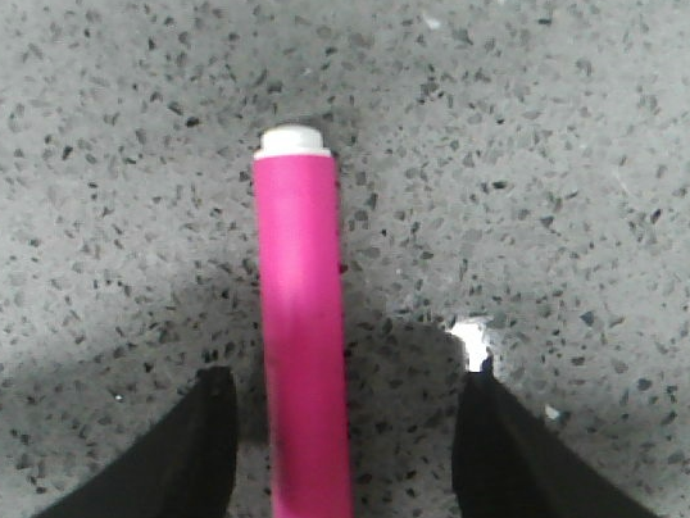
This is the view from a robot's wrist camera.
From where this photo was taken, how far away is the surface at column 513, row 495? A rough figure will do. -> ~3 inches
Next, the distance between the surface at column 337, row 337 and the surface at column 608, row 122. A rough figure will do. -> ~3 inches
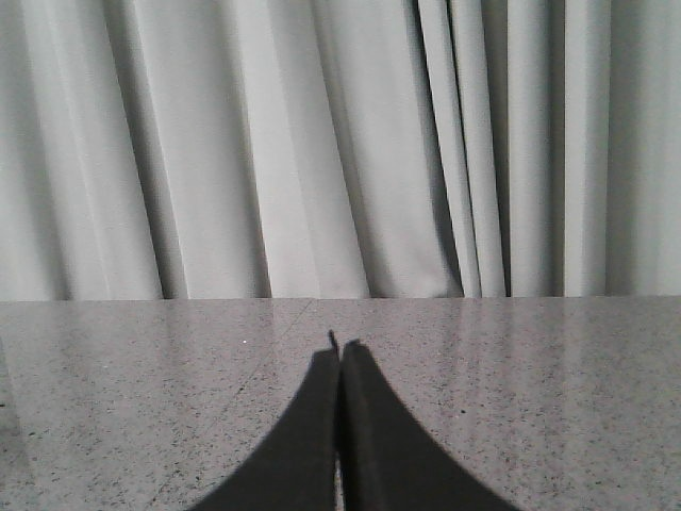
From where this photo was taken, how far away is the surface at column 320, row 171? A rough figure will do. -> ~25 inches
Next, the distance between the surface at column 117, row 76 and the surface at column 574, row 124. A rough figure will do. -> ~22 inches
